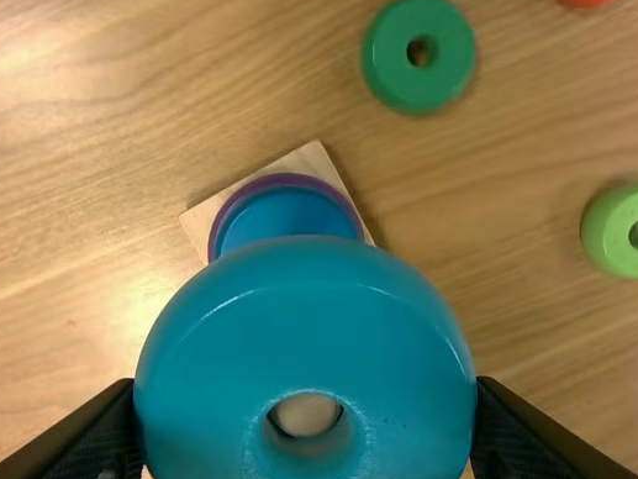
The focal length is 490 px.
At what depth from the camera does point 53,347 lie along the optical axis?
27.0 centimetres

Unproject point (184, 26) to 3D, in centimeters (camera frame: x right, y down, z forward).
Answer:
(-7.0, -11.0, 24.8)

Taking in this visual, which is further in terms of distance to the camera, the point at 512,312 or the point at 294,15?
the point at 512,312

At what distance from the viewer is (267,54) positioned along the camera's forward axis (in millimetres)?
254

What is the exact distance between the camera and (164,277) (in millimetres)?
269

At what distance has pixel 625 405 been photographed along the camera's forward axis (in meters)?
0.31

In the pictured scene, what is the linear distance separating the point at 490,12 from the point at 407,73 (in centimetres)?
6.4

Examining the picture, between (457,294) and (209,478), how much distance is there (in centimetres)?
22.7

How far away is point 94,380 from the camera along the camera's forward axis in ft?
0.90

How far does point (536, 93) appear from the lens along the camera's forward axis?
27.1 cm

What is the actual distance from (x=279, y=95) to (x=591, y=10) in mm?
176

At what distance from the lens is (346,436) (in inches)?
3.50

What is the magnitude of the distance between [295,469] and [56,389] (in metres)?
0.24

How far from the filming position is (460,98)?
0.27m

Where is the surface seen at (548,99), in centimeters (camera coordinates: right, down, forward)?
(12.8, -7.8, 27.2)

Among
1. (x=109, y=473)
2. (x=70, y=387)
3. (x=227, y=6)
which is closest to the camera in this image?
(x=109, y=473)

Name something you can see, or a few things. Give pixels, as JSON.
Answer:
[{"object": "light blue ring", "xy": [302, 309]}]

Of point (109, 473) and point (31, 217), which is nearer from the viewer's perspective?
point (109, 473)
